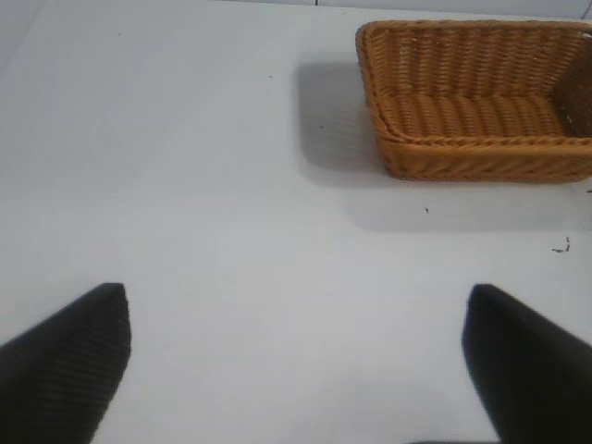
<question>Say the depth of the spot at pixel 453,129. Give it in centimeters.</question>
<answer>~47.8 cm.</answer>
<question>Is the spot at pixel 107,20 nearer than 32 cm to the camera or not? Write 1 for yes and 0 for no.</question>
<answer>0</answer>
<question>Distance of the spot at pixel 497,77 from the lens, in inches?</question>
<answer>~19.7 in.</answer>
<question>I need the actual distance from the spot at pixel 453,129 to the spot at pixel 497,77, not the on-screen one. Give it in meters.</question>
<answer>~0.082 m.</answer>
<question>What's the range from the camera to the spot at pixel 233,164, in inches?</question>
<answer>~17.5 in.</answer>
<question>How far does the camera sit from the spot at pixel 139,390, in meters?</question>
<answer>~0.325 m.</answer>
